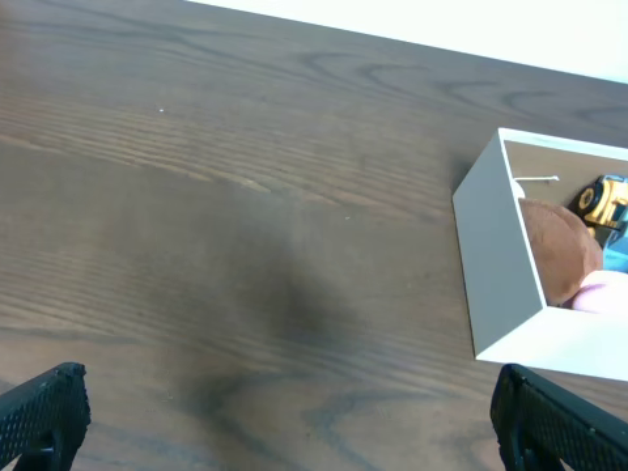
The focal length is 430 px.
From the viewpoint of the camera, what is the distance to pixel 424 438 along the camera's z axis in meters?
0.33

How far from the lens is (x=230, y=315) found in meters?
0.36

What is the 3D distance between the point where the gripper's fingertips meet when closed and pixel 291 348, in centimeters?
26.8

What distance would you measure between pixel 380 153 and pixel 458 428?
30.1 cm

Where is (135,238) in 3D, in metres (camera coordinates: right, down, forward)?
(-0.168, 0.003, 0.389)

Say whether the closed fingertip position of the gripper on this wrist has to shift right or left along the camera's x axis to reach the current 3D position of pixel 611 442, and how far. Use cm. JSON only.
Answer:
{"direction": "right", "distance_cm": 5.1}

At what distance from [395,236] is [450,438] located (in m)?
0.19

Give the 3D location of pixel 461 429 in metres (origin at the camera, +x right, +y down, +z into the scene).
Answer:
(0.116, 0.154, 0.343)

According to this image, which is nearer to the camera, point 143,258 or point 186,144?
point 143,258

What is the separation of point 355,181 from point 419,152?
3.93 inches

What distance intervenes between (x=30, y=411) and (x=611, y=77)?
83.5 centimetres

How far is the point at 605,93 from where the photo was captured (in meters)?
0.66

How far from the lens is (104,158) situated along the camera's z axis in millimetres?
436

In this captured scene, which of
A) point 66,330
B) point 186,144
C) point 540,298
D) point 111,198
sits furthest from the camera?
point 186,144

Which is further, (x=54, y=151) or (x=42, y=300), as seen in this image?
(x=54, y=151)

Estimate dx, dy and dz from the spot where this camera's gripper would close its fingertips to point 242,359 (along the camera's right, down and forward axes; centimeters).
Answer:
(-5.1, 6.7, 24.9)

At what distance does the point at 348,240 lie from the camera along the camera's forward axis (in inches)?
16.89

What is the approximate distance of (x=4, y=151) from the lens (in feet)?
1.38

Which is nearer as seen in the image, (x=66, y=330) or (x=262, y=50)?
(x=66, y=330)

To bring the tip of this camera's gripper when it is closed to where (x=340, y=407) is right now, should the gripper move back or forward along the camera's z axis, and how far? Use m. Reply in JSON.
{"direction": "forward", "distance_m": 0.241}

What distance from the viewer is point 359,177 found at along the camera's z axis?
479 mm

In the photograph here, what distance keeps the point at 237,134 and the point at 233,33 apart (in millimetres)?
207

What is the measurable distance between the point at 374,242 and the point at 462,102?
282 millimetres

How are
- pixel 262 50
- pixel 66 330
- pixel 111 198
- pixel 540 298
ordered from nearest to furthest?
pixel 540 298
pixel 66 330
pixel 111 198
pixel 262 50

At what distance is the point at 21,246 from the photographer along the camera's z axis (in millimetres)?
364

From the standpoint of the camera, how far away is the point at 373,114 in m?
0.55

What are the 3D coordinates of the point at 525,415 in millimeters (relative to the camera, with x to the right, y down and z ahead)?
(40, 34, 82)
